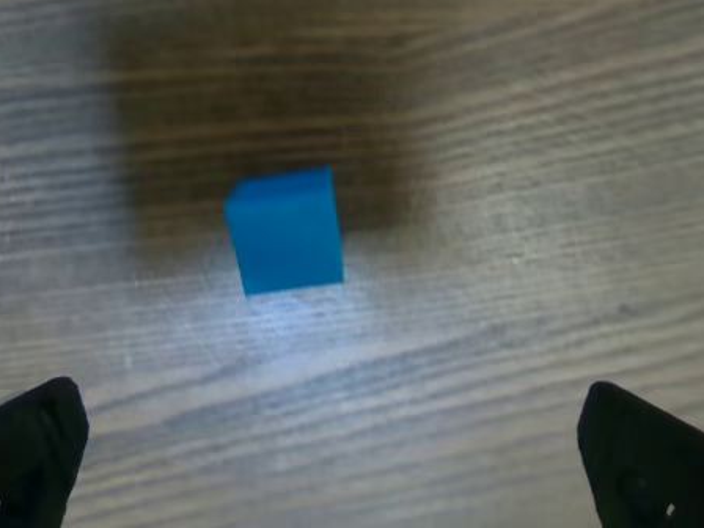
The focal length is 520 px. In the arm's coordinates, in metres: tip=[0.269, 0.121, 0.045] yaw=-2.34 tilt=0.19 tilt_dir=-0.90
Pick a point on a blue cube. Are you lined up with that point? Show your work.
Blue cube: at (286, 231)
Spot straight below the gripper: (333, 287)
Gap right in the image ~ -0.012 m
Gap up in the image ~ 0.026 m
Image right, in the arm's axes = (cos(yaw), sin(yaw)) = (cos(-2.34), sin(-2.34)) = (-0.696, -0.718)
Image up, in the arm's axes = (-sin(yaw), cos(yaw)) = (0.718, -0.696)
Move = gap right * image right + gap up * image up = -0.012 * (-0.696, -0.718) + 0.026 * (0.718, -0.696) = (0.027, -0.009) m
New position = tip + move = (0.269, 0.121) + (0.027, -0.009) = (0.296, 0.112) m
Distance to move = sqrt(0.027**2 + (-0.009)**2) = 0.028 m
Lined up (within 0.02 m)? 0.028 >= 0.02, so no
